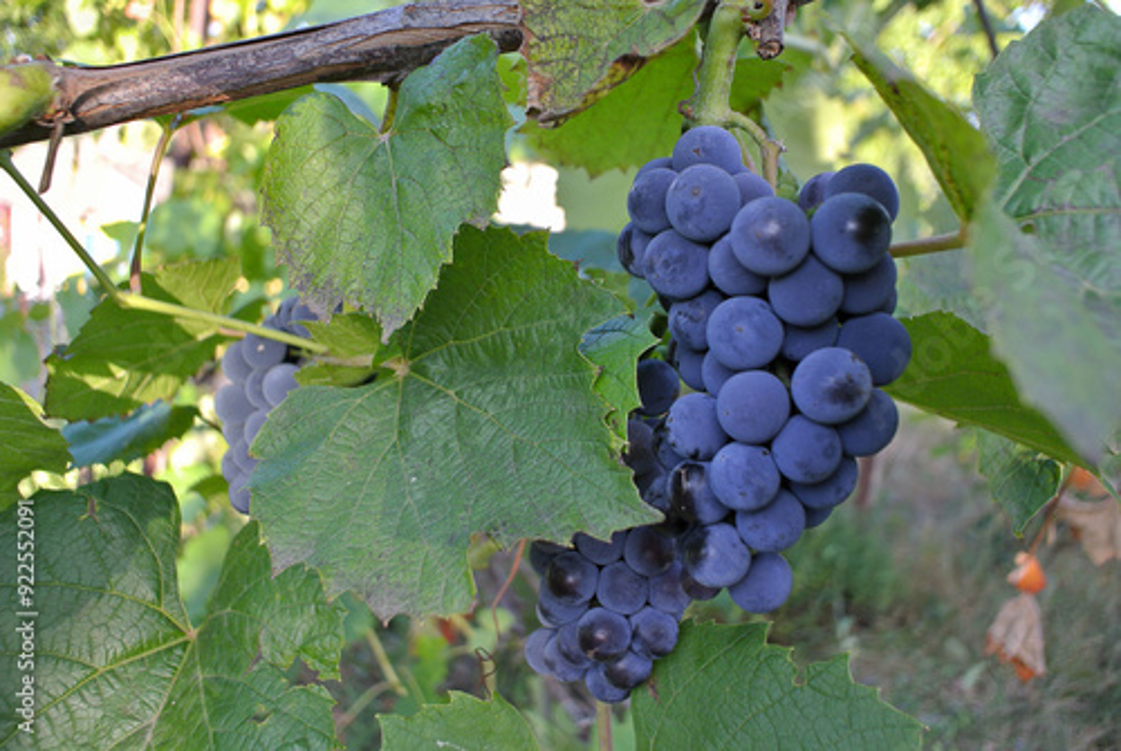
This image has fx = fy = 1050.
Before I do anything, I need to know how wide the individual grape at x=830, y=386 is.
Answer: 1.7 centimeters.
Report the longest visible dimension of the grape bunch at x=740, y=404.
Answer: 12.5 centimeters.
